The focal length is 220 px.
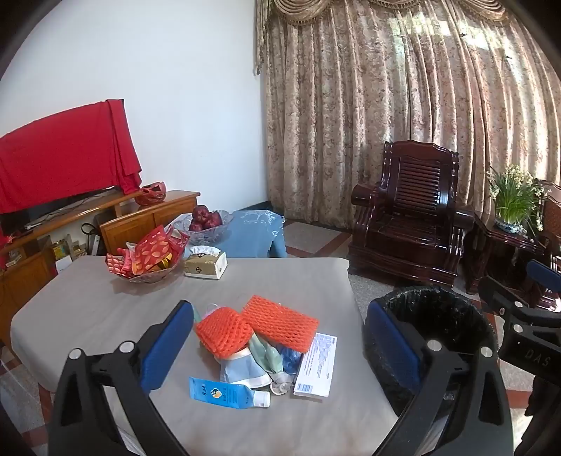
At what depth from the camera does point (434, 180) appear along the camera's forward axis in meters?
1.38

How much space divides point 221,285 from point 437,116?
6.611 feet

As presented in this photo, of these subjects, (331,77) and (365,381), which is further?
(331,77)

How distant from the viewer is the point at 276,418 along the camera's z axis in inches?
9.62

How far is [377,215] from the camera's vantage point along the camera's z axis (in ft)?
4.72

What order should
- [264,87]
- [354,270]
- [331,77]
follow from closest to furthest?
[354,270] < [331,77] < [264,87]

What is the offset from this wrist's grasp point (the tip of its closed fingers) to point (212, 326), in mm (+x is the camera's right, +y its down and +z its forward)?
(-109, 106, 183)

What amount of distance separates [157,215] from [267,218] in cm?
80.1

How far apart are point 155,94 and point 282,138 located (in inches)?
60.61

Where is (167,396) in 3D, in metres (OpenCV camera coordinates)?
(-0.199, 0.276, 0.261)

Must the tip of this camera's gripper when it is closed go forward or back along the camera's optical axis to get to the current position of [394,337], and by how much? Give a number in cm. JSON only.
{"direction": "back", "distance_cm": 5.3}

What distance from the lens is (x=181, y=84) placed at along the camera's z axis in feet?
4.83

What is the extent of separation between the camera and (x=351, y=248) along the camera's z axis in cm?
142.7

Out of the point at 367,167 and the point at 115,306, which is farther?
the point at 367,167

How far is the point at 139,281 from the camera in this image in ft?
1.69

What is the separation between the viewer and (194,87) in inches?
62.86

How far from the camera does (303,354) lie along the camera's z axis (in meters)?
0.33

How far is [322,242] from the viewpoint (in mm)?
1992

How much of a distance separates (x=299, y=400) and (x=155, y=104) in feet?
6.93

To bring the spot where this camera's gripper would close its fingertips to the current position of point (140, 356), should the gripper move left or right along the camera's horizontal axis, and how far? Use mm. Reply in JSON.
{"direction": "left", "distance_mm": 54}

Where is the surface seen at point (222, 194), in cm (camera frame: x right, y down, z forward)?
(-64.7, -48.5, 227.3)

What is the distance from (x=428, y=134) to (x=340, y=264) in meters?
1.61

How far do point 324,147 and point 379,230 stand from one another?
1.21 m

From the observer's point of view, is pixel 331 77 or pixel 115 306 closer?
pixel 115 306

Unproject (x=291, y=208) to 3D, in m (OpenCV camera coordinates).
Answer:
(0.127, -0.363, 2.556)

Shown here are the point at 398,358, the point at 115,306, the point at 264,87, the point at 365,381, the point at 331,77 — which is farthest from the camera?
the point at 264,87

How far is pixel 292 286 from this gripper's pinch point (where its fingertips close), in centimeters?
45.6
